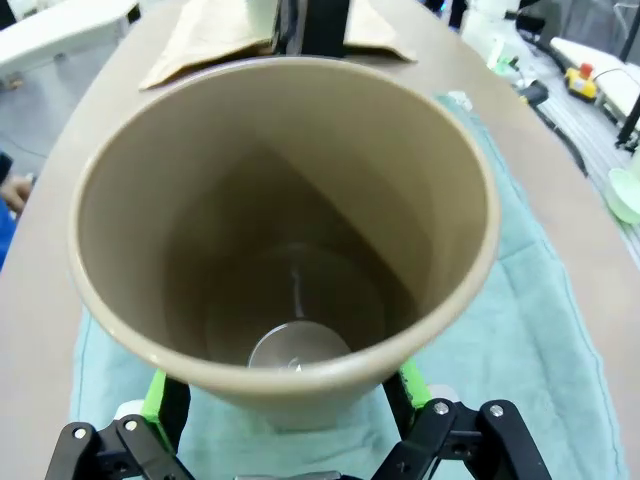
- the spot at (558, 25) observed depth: 243.1 cm.
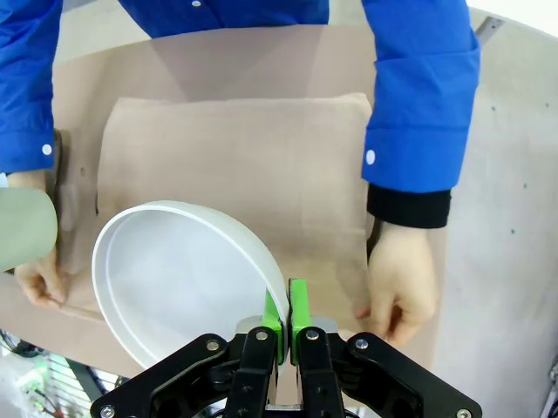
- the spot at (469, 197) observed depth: 121.9 cm.
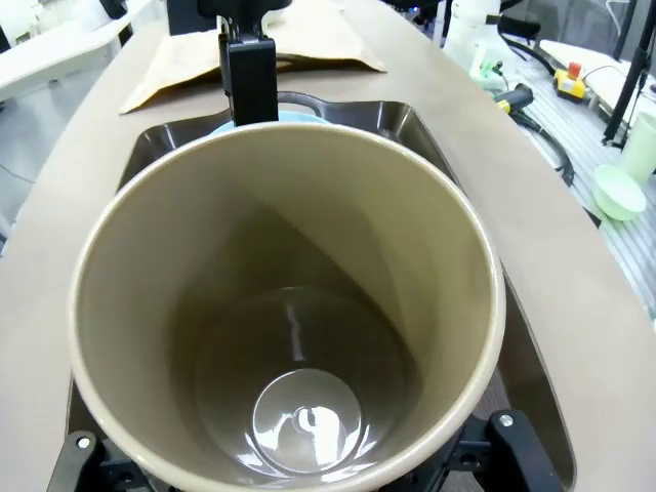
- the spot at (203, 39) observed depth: 56.1 cm.
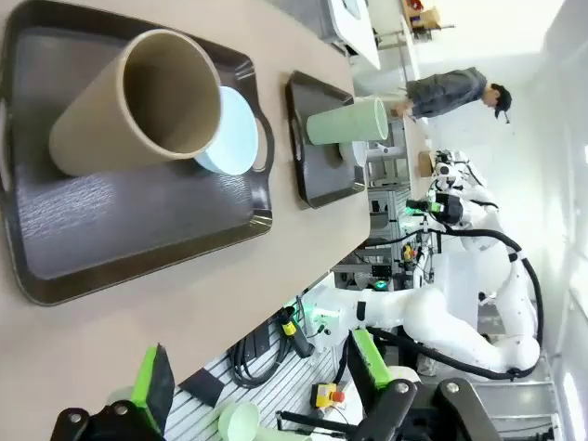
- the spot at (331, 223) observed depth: 81.1 cm.
